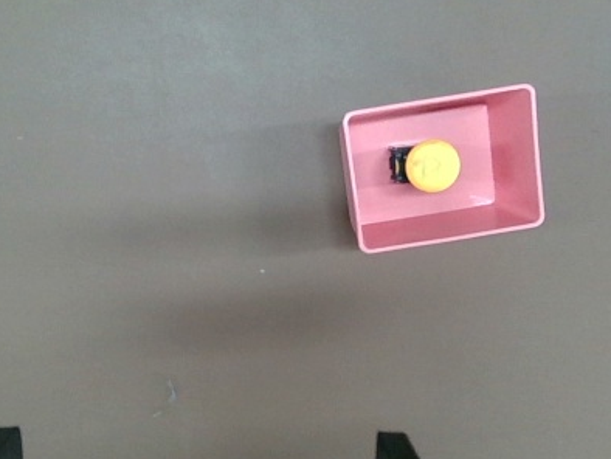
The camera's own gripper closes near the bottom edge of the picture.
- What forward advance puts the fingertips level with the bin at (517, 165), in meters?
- 0.325 m.
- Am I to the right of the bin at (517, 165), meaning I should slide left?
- No.
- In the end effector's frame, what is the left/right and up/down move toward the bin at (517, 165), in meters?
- Right: 0.233 m and up: 0.074 m.
